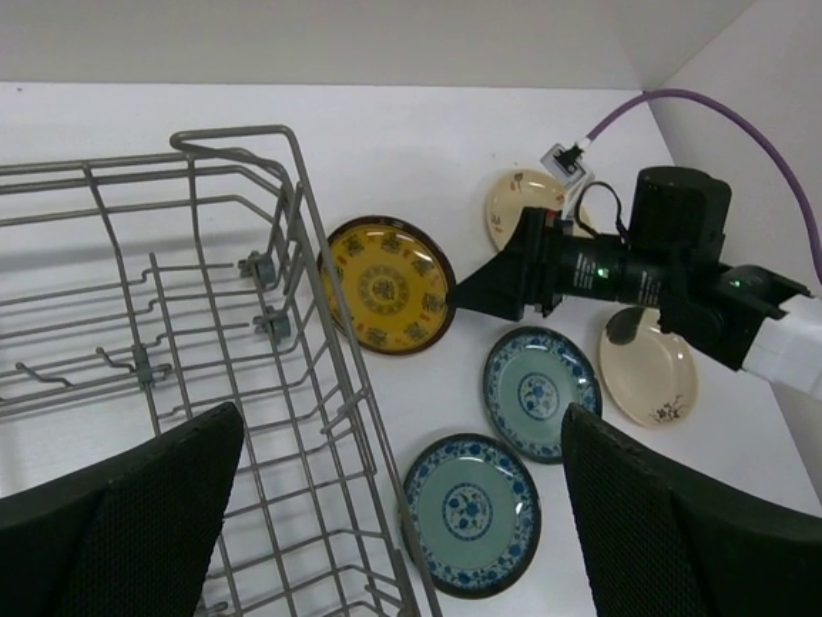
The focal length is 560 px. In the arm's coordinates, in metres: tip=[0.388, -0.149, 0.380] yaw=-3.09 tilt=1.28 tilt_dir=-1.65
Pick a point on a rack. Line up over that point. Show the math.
Rack: at (127, 309)
Going straight down, the gripper lands at: (241, 511)
Gap right in the picture ~ -0.114 m
Gap up in the picture ~ 0.159 m
Picture right, in the arm's axes = (cos(yaw), sin(yaw)) = (cos(-3.09), sin(-3.09)) = (-0.999, -0.052)
Picture up, in the arm's axes = (-sin(yaw), cos(yaw)) = (0.052, -0.999)
Move = gap right * picture right + gap up * picture up = -0.114 * (-0.999, -0.052) + 0.159 * (0.052, -0.999) = (0.122, -0.153) m
Goal = tip + move = (0.388, -0.149) + (0.122, -0.153) = (0.510, -0.302) m
Length of the move = sqrt(0.122**2 + (-0.153)**2) = 0.196 m
Lined up before moving (within 0.02 m)? 0.196 >= 0.02, so no
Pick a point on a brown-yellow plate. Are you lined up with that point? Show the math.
Brown-yellow plate: at (396, 277)
Going straight down, the gripper lands at: (241, 511)
Gap right in the picture ~ 0.127 m
Gap up in the picture ~ 0.240 m
Picture right, in the arm's axes = (cos(yaw), sin(yaw)) = (cos(-3.09), sin(-3.09)) = (-0.999, -0.052)
Picture up, in the arm's axes = (-sin(yaw), cos(yaw)) = (0.052, -0.999)
Move = gap right * picture right + gap up * picture up = 0.127 * (-0.999, -0.052) + 0.240 * (0.052, -0.999) = (-0.114, -0.246) m
Goal = tip + move = (0.388, -0.149) + (-0.114, -0.246) = (0.274, -0.395) m
Length of the move = sqrt((-0.114)**2 + (-0.246)**2) = 0.271 m
Lined up (within 0.02 m)? 0.271 >= 0.02, so no
